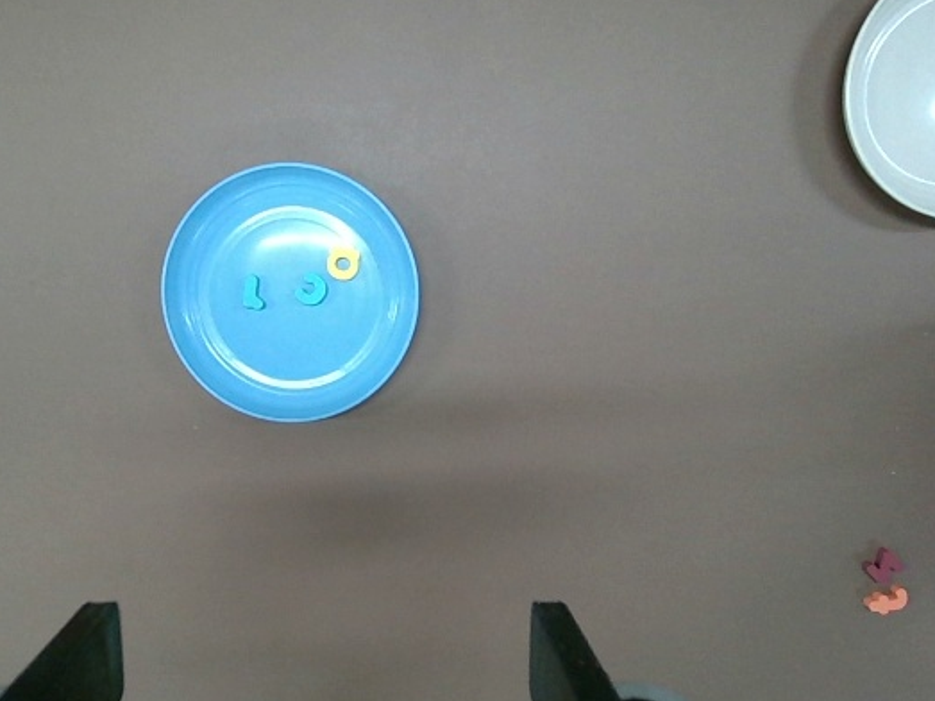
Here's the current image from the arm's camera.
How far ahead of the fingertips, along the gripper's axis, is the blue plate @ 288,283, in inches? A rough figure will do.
15 inches

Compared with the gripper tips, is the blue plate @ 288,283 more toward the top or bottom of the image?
top

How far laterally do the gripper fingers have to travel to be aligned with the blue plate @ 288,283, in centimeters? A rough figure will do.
left: 6 centimeters

